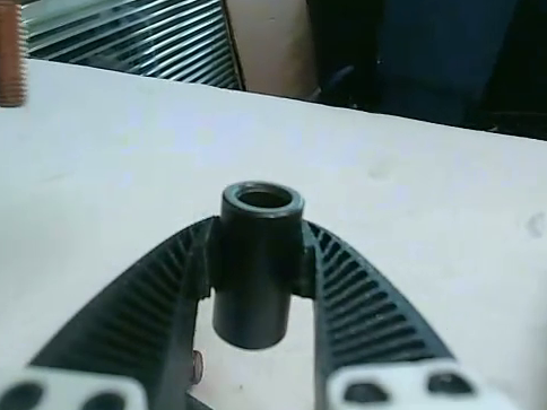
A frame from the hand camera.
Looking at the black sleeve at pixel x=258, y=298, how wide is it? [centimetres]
2.2 centimetres.
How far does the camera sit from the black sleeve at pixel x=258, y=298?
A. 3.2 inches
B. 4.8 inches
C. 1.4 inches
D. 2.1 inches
B.
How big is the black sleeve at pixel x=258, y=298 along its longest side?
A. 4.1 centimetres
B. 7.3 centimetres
A.
